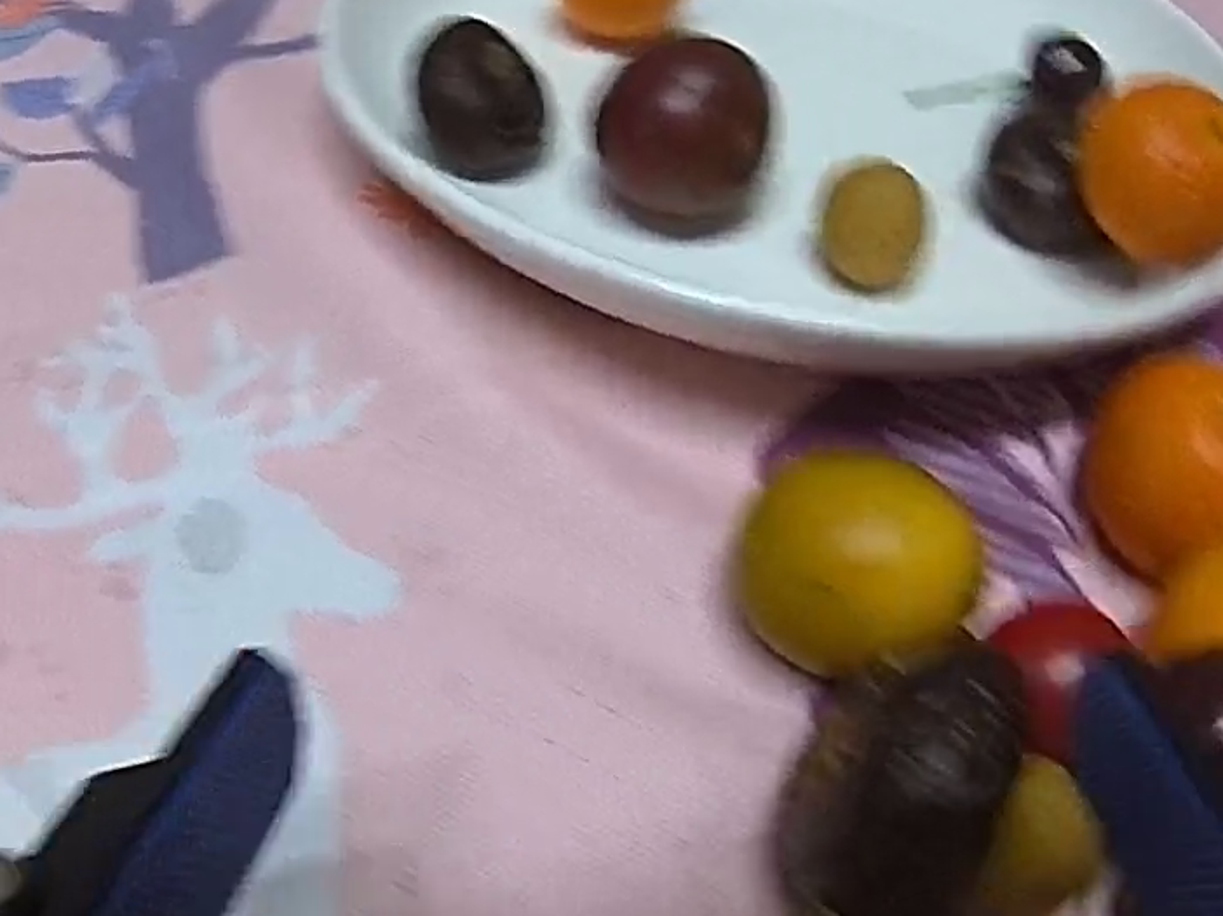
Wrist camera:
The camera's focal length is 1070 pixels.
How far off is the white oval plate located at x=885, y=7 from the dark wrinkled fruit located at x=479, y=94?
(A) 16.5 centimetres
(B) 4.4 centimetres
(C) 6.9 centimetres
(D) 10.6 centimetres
A

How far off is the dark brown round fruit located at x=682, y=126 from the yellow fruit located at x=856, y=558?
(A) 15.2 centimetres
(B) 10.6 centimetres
B

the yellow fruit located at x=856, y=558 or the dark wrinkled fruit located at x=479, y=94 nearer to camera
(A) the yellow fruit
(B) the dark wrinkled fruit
A

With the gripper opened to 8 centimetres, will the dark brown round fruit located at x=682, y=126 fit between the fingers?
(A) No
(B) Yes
B

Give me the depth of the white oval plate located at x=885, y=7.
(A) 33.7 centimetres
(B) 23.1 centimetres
A

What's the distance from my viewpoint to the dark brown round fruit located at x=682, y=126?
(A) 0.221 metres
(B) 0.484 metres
A

